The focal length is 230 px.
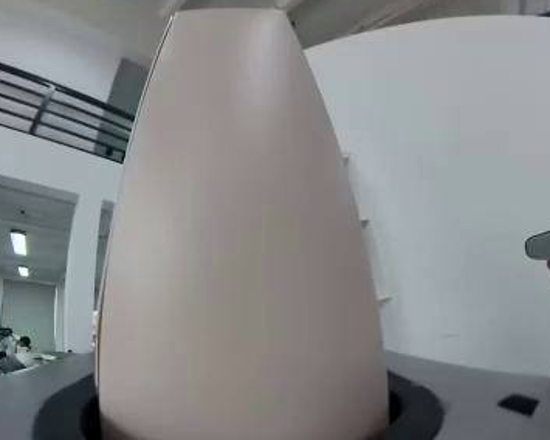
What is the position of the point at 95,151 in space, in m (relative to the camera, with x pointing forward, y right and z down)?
(2.078, -1.964, -0.792)

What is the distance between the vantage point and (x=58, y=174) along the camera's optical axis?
4.904 ft

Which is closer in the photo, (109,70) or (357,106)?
(357,106)

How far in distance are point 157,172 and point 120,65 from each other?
4.289 m

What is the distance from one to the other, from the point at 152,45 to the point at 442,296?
14.999 ft

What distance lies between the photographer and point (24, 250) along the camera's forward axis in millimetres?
2325

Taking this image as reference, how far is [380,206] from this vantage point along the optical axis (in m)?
1.111

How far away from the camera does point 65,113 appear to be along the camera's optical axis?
1797 mm

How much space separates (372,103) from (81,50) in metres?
3.624

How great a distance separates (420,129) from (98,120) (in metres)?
3.074

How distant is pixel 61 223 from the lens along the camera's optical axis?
230.3 cm

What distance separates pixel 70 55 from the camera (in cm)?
195.0

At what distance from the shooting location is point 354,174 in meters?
1.033

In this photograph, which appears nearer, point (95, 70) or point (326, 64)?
point (326, 64)

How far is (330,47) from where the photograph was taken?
1566mm

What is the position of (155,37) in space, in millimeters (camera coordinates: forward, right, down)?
(3002, -1877, -3087)

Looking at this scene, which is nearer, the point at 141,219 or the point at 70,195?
the point at 141,219

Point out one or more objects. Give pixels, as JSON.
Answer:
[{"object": "board", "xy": [237, 251]}]
